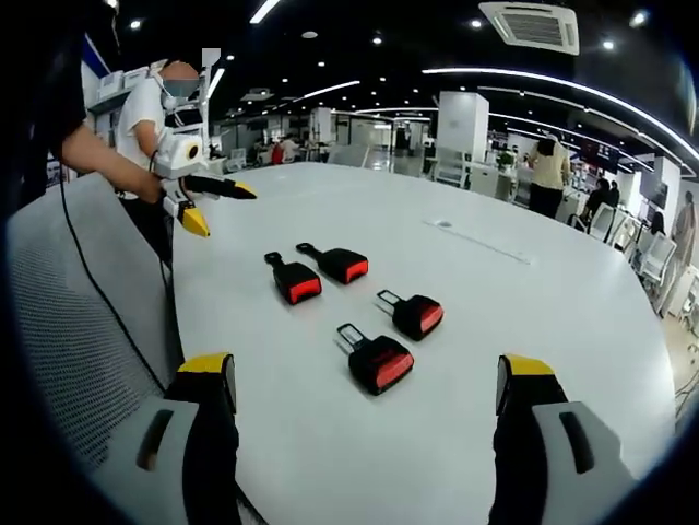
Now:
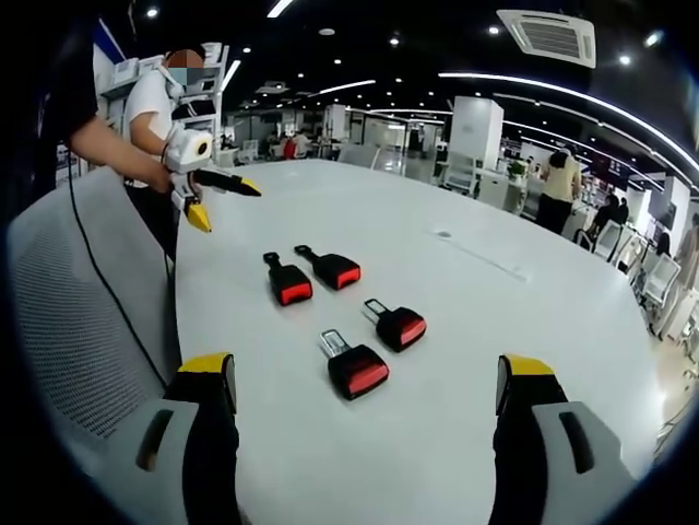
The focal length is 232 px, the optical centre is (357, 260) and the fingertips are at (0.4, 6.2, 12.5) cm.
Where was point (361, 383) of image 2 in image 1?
[387, 375]
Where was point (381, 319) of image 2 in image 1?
[397, 309]
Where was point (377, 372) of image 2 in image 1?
[402, 362]
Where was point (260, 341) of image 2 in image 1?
[271, 342]
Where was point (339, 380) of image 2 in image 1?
[364, 374]
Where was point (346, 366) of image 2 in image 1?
[371, 360]
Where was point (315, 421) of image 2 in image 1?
[342, 420]
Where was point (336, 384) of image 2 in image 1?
[359, 379]
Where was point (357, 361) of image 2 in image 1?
[380, 353]
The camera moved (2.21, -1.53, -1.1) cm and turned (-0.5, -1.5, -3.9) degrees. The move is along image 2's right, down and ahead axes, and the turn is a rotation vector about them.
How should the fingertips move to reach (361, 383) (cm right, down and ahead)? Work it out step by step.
Same point in image 1: (387, 375)
Lens distortion: too large to triangulate
Depth by eye ≈ 20.9 cm
Right of the camera ≈ 0.3 cm
Down from the camera ≈ 12.4 cm
From the fingertips = (right, down, depth) - fingertips = (0.3, 12.4, 20.9) - (0.4, 6.2, 12.5) = (-0.1, 6.2, 8.4) cm
Between the fingers? no
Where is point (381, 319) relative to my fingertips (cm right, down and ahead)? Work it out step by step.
Same point in image 1: (397, 309)
Lens distortion: small
Corrected for the turn = (397, 309) rotated by (0.5, 1.5, 3.9) degrees = (400, 310)
Shift in x = 400 - 381 = 19 px
Pixels from centre = 400 - 357 = 43 px
Depth = (focal length * move right - pixels from centre * move ahead) / shift = (232 * 2.21 - 43 * (-1.1)) / 19 = (512.72 - (-47.3)) / 19 = 560.02 / 19 = 29.5 cm
Right of the camera ≈ 3.1 cm
Down from the camera ≈ 7.8 cm
From the fingertips = (right, down, depth) - fingertips = (3.1, 7.8, 29.5) - (0.4, 6.2, 12.5) = (2.7, 1.6, 17.0) cm
Between the fingers? no
